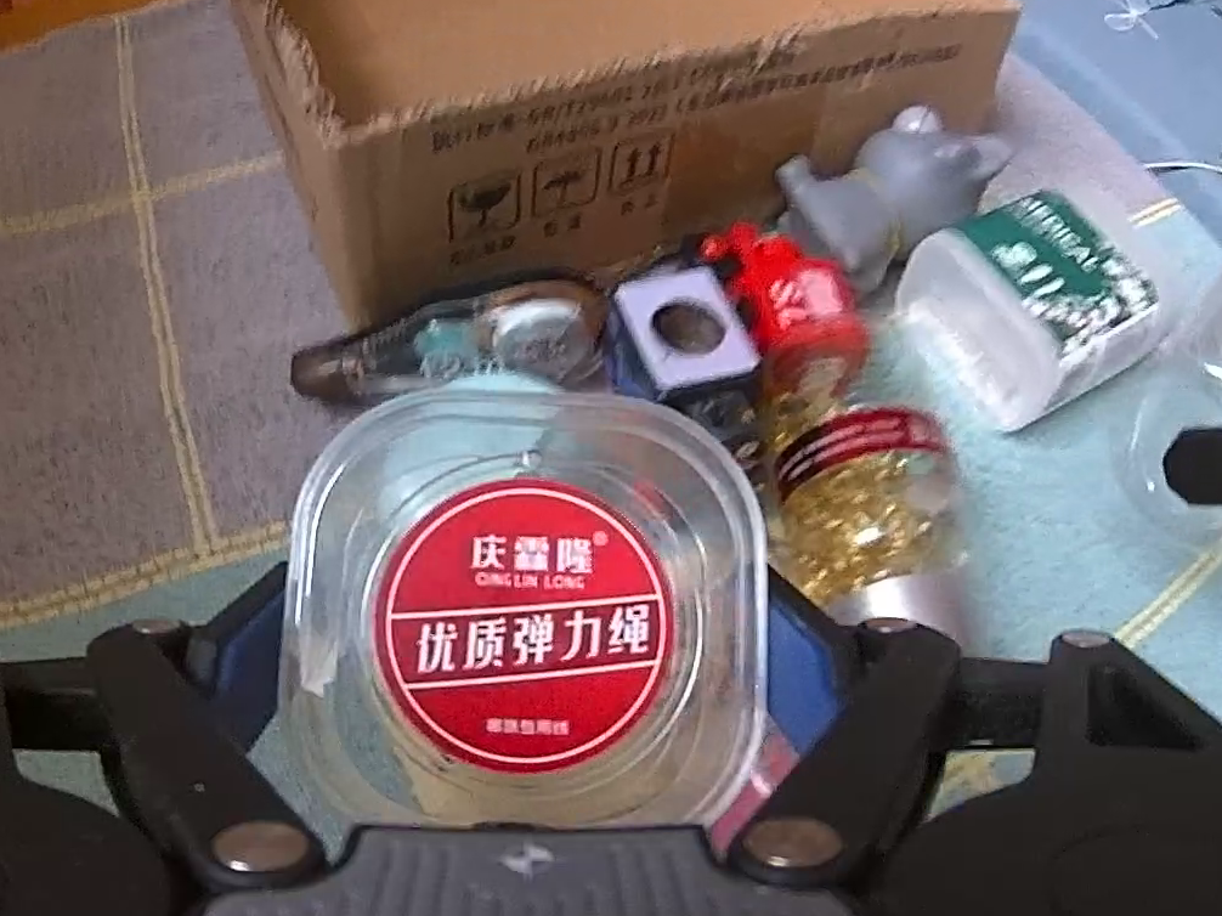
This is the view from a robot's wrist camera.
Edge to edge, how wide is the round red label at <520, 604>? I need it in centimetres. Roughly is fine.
4
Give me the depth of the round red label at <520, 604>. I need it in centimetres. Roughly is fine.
13
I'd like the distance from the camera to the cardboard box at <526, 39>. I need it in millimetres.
348
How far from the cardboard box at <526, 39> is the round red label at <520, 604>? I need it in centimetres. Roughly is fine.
28
